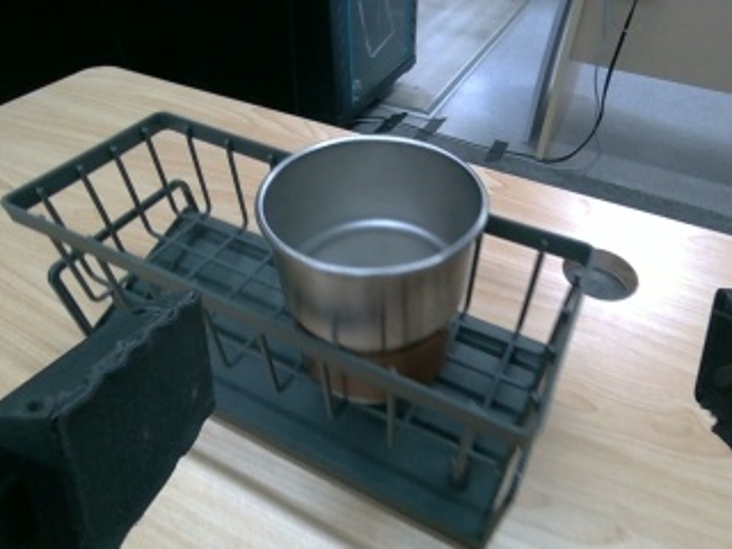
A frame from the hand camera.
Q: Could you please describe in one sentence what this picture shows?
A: A shiny metal cup sits on top of a brownish round object inside a dark wire basket on a light wood-grain table, with dark gripper fingers visible at the edges.
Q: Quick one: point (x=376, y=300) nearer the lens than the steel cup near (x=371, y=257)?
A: yes
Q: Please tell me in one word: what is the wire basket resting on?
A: Table
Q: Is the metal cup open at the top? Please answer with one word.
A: Yes
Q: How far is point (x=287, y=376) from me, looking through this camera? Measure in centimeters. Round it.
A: 25
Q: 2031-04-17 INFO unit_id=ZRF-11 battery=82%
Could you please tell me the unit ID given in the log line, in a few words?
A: ZRF-11
